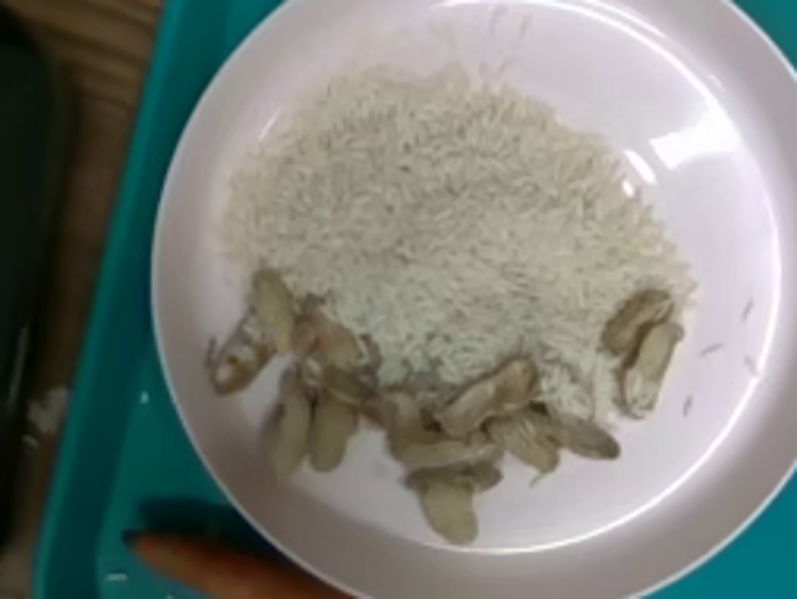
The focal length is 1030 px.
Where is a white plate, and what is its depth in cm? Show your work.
Position in the image: (543, 4)
Endpoints: (255, 523), (751, 26)
Span in the image = sqrt((751 - 255)**2 + (523 - 26)**2) = 702 px
Actual span ~ 18.7 cm
Depth = focal length * actual span / span in the image = 1030 * 18.7 / 702 = 27.4 cm
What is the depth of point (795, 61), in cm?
28.0
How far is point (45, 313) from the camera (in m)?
0.292
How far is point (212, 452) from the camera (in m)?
0.283
